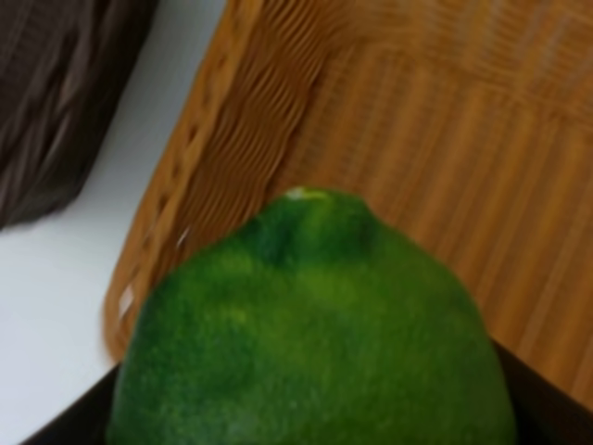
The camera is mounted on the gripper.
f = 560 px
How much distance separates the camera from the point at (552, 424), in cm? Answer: It's 10.0 cm away.
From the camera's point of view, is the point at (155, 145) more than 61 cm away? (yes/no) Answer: No.
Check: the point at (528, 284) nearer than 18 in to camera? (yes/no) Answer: Yes.
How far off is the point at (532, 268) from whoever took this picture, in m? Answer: The depth is 0.263 m.
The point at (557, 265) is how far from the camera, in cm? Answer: 26.2 cm or so.
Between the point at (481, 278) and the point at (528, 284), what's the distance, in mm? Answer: Around 22 mm.
